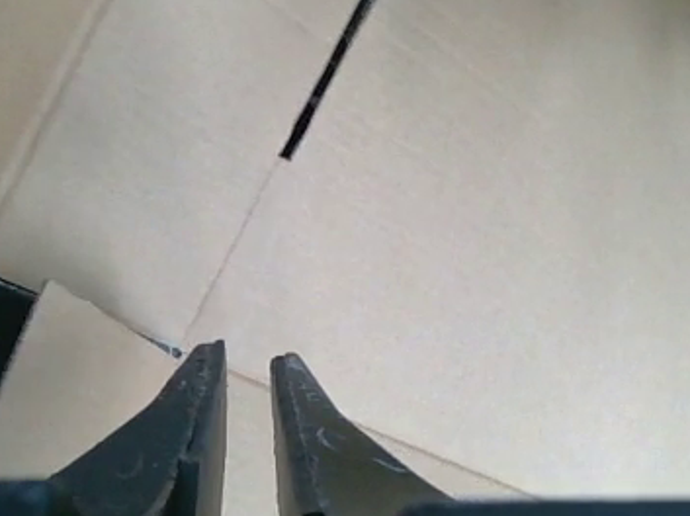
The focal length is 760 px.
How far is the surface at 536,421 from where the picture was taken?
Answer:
The surface at 536,421 appears at a camera distance of 28.5 cm.
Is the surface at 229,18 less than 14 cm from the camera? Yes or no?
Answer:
no
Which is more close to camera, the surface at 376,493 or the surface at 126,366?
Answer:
From the camera's viewpoint, the closer of the surface at 376,493 and the surface at 126,366 is the surface at 376,493.
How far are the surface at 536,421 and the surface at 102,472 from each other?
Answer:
The segment joining the surface at 536,421 and the surface at 102,472 has a length of 22.5 cm.
